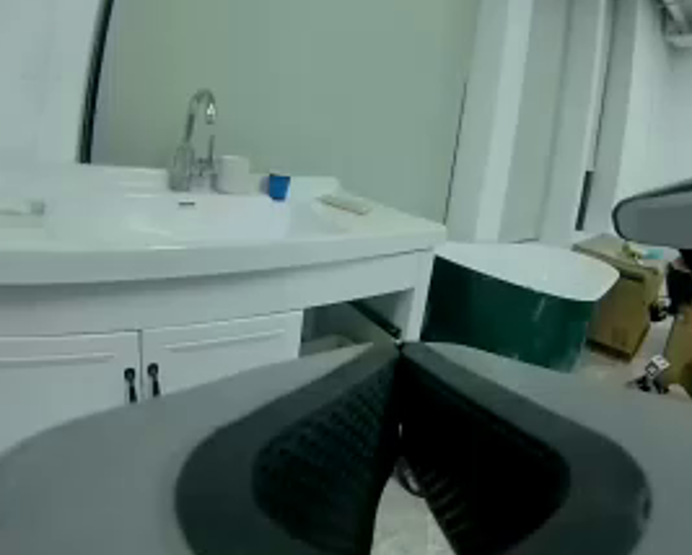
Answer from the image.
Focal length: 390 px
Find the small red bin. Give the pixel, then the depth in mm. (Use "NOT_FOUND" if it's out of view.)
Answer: NOT_FOUND
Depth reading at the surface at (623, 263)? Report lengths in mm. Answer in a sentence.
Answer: The estimated depth of the surface at (623, 263) from the camera is 1718 mm.
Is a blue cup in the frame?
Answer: Yes
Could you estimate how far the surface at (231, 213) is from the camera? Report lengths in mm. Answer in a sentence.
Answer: The range from the camera to the surface at (231, 213) is 903 mm.
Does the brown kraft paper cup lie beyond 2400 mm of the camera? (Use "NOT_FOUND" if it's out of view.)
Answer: NOT_FOUND
